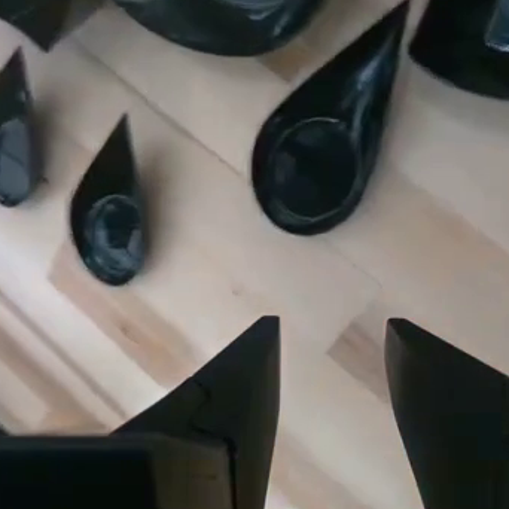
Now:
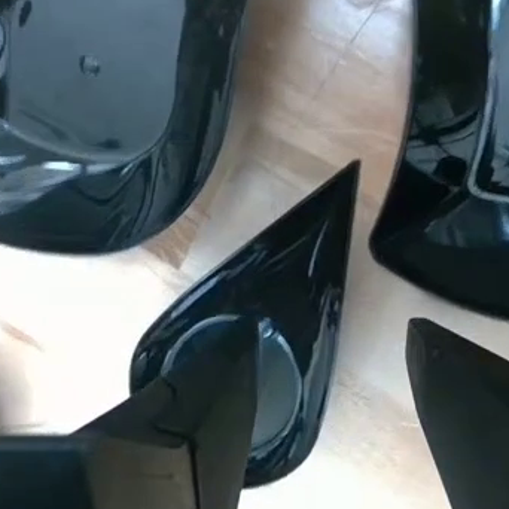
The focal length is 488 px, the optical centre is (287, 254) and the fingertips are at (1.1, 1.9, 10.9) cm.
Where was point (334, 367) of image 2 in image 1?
[380, 154]
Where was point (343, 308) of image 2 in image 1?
[391, 114]
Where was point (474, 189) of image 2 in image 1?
[487, 43]
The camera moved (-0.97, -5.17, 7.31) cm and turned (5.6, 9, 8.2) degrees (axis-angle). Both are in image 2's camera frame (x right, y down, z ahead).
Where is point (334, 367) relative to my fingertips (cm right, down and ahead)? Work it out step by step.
Same point in image 1: (380, 154)
Lens distortion: small
Without the rotation = (380, 154) rotated by (-5.6, -9, -8.2) degrees = (290, 198)
Disparity in y = 198 - 367 = -169 px
Pixels from centre = 198 - 254 = -56 px
Depth = (focal length * move down - pixels from centre * move ahead) / disparity = (488 * (-5.17) - (-56) * 7.31) / (-169) = (-2522.96 - (-409.36)) / (-169) = -2113.6 / (-169) = 12.5 cm
Right of the camera = (x - centre x) * depth / focal length = (334 - 287) * 12.5 / 488 = 1.2 cm
Down from the camera = (y - centre y) * depth / focal length = (367 - 254) * 12.5 / 488 = 2.9 cm
From the fingertips = (right, down, depth) - fingertips = (1.2, 2.9, 12.5) - (1.1, 1.9, 10.9) = (0.1, 1.0, 1.6) cm
Would the fingertips close on that exact spot? maybe
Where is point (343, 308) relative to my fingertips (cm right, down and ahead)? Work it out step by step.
Same point in image 1: (391, 114)
Lens distortion: small
Without the rotation = (391, 114) rotated by (-5.6, -9, -8.2) degrees = (295, 159)
Disparity in y = 159 - 308 = -149 px
Pixels from centre = 159 - 254 = -95 px
Depth = (focal length * move down - pixels from centre * move ahead) / disparity = (488 * (-5.17) - (-95) * 7.31) / (-149) = (-2522.96 - (-694.45)) / (-149) = -1828.51 / (-149) = 12.3 cm
Right of the camera = (x - centre x) * depth / focal length = (343 - 287) * 12.3 / 488 = 1.4 cm
Down from the camera = (y - centre y) * depth / focal length = (308 - 254) * 12.3 / 488 = 1.4 cm
From the fingertips = (right, down, depth) - fingertips = (1.4, 1.4, 12.3) - (1.1, 1.9, 10.9) = (0.3, -0.5, 1.4) cm
Would the fingertips close on that exact spot? maybe
